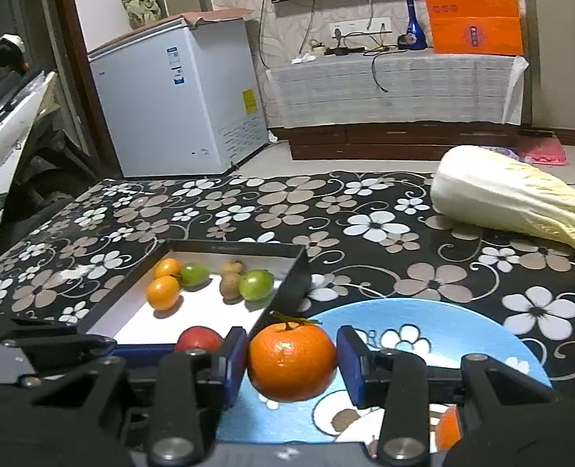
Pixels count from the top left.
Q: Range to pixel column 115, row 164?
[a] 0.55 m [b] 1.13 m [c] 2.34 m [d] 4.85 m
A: c
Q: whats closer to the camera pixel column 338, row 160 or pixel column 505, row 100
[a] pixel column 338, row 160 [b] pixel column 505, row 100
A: b
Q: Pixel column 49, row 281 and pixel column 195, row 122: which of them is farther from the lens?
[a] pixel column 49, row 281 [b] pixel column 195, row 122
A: b
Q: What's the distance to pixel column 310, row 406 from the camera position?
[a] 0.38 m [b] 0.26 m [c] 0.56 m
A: b
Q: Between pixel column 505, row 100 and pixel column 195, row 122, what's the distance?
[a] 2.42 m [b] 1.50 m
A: b
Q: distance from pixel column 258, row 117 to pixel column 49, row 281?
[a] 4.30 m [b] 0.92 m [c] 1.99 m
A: c
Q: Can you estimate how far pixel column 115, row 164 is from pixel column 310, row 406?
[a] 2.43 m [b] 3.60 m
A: a
